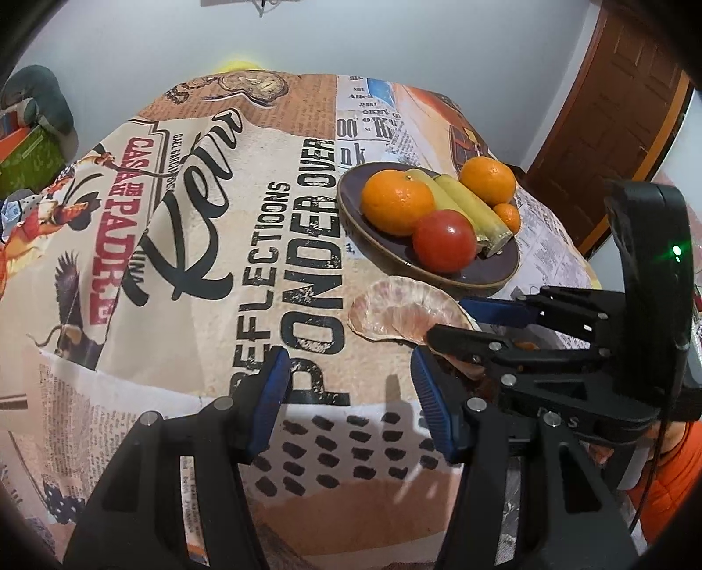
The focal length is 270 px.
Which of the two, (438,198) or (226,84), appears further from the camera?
(226,84)

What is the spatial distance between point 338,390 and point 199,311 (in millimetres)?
102

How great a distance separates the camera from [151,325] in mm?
136

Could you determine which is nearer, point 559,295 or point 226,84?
point 559,295

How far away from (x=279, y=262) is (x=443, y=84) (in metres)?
1.503

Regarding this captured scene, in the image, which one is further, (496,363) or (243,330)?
(243,330)

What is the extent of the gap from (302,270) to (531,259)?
0.823ft

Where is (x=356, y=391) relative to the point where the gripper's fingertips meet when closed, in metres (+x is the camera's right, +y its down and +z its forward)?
(0.003, 0.028, 0.017)

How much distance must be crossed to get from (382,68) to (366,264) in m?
1.281

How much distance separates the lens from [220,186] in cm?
22.8

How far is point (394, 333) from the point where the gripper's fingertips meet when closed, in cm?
4.9

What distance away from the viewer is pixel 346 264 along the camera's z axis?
7.85 inches

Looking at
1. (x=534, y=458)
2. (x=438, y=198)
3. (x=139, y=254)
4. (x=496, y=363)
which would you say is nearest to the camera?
(x=534, y=458)

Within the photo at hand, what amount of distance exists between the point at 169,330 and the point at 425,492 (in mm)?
181

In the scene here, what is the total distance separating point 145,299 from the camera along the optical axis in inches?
5.55

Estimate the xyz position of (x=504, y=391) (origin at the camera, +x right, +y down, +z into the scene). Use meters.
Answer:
(0.061, 0.044, 0.090)

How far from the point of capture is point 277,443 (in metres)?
0.120

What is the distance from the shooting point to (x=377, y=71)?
39.01 inches

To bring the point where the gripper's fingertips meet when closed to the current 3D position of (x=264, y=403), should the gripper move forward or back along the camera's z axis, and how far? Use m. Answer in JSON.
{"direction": "back", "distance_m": 0.049}

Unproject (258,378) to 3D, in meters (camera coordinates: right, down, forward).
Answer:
(-0.034, 0.035, 0.090)

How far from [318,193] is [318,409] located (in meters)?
0.196

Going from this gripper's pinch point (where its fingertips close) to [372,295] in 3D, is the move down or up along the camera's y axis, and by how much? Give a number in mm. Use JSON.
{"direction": "up", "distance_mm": 26}

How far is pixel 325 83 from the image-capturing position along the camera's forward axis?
0.422 m

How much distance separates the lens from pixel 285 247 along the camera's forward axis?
19.8cm

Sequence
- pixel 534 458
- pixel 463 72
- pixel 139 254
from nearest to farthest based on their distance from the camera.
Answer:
pixel 534 458 → pixel 139 254 → pixel 463 72

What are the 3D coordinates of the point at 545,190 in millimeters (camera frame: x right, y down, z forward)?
(1517, -724, 1627)

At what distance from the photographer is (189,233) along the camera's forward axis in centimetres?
18.8
